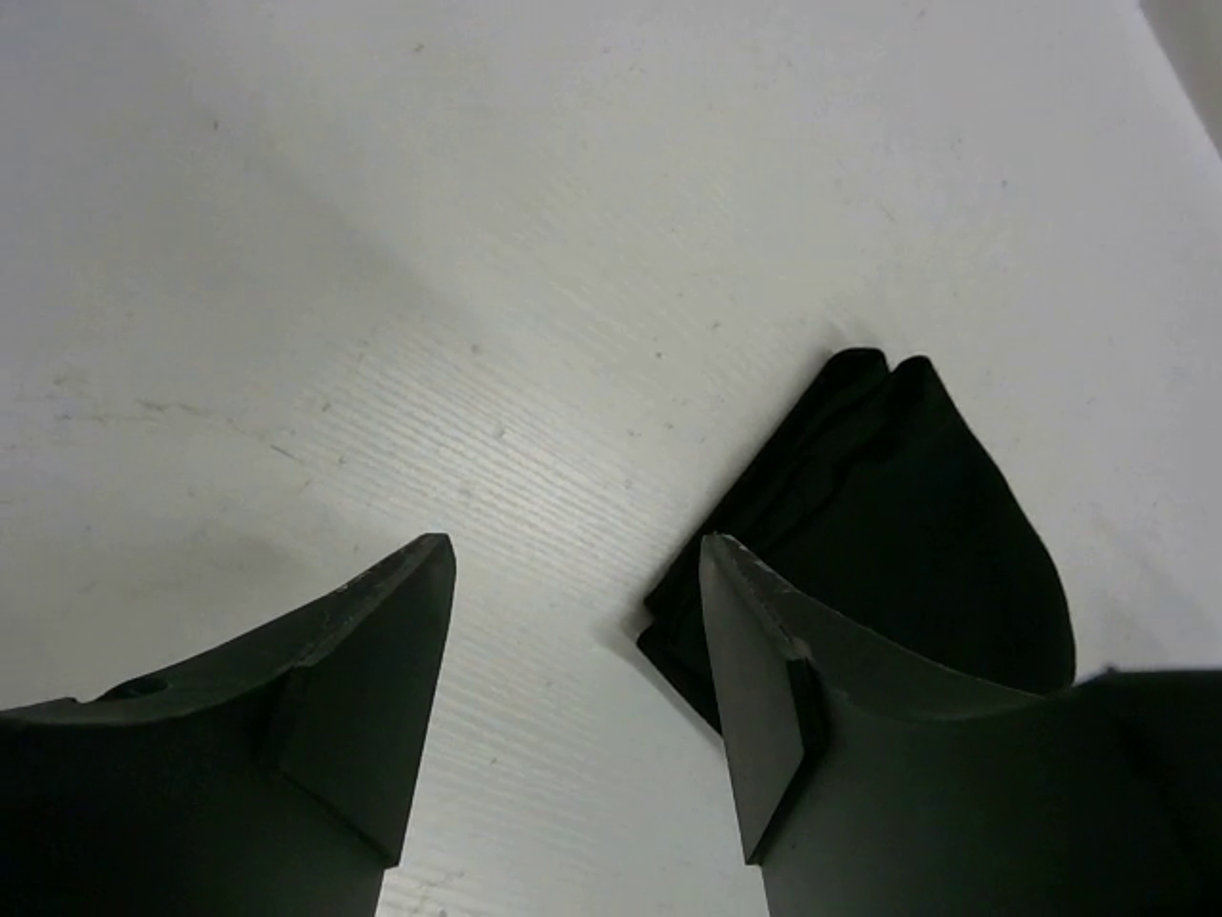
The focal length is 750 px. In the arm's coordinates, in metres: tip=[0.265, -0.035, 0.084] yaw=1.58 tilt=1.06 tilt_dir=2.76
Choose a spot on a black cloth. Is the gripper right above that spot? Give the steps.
Black cloth: pixel (871, 501)
Spot straight below the gripper: (437, 540)
Gap right in the picture ≈ 0.159 m
Gap up in the picture ≈ 0.011 m
Picture right, in the arm's axes = (cos(yaw), sin(yaw)) = (cos(1.58), sin(1.58)) = (-0.009, 1.000)
Picture up, in the arm's axes = (-sin(yaw), cos(yaw)) = (-1.000, -0.009)
Move = gap right · picture right + gap up · picture up = 0.159 · (-0.009, 1.000) + 0.011 · (-1.000, -0.009) = (-0.012, 0.159) m
New position = tip + move = (0.265, -0.035) + (-0.012, 0.159) = (0.253, 0.124) m
Distance to move = √((-0.012)² + 0.159²) = 0.159 m
Lined up (within 0.02 m)? 0.159 ≥ 0.02, so no
